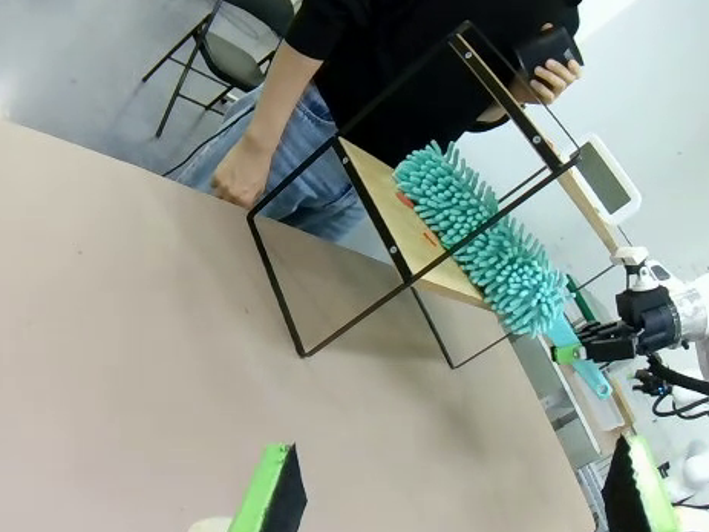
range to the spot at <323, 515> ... 47.8cm
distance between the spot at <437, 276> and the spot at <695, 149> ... 359.0cm
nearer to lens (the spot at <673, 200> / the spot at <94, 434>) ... The spot at <94, 434>
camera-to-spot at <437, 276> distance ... 59.8cm
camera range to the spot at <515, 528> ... 76.6cm
